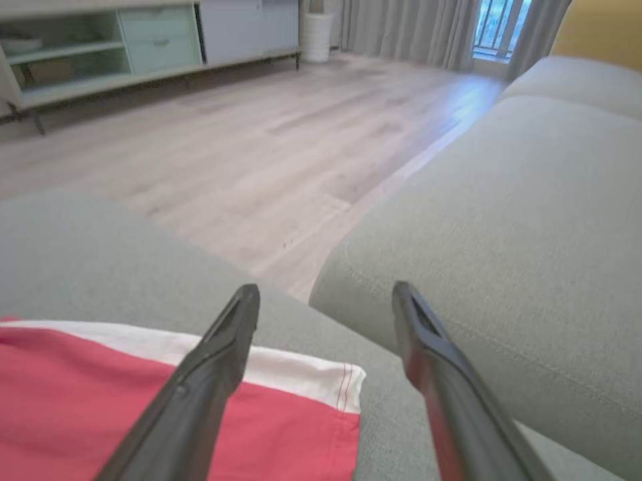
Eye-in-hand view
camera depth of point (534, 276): 38 cm
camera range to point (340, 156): 150 cm
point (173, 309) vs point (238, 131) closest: point (173, 309)
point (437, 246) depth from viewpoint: 43 cm
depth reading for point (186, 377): 7 cm
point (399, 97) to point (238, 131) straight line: 119 cm
